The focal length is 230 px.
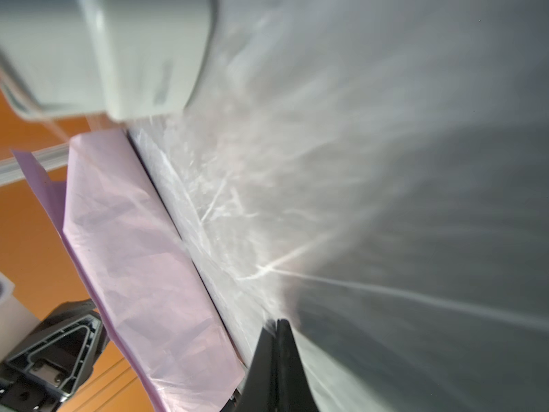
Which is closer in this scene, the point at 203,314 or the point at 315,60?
the point at 315,60

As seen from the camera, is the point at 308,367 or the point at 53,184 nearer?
the point at 308,367

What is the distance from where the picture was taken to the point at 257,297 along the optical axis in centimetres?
12.2

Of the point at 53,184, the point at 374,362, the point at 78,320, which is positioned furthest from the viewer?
the point at 78,320

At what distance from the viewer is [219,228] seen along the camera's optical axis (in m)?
0.12

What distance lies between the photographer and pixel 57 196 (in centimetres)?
18.8

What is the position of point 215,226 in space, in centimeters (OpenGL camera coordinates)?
(-3.1, -1.0, -12.5)

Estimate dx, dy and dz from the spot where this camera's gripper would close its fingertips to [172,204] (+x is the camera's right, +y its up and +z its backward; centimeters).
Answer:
(-8.3, 5.0, -9.4)

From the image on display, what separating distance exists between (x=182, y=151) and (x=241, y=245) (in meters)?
0.05

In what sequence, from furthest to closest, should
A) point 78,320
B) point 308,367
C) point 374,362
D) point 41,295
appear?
point 41,295 > point 78,320 > point 308,367 > point 374,362

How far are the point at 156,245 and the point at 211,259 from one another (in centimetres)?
8.0

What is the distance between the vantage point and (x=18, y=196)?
67.8 centimetres

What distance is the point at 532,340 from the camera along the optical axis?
0.03 m

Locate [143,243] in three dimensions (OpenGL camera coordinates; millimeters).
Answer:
(-117, -31, -207)

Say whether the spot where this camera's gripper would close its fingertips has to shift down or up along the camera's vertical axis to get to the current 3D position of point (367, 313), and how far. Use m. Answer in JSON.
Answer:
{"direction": "up", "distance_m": 0.022}

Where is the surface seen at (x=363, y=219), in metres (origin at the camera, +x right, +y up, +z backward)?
(0.018, -0.003, -0.047)

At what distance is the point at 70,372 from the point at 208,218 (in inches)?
9.32

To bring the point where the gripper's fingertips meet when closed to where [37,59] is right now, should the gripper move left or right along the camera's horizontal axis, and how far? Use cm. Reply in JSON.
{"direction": "left", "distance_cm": 4.8}

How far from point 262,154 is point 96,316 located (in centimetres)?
25.2

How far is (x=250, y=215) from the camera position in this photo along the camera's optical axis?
0.09m

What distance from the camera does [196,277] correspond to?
23.4cm

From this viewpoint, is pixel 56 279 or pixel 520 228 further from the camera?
pixel 56 279

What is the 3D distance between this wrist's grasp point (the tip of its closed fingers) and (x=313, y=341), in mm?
16

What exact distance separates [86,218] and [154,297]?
0.08 meters

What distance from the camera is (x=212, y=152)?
8.8 cm

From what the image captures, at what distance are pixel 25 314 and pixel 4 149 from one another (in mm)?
626

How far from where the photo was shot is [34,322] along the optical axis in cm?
25.7
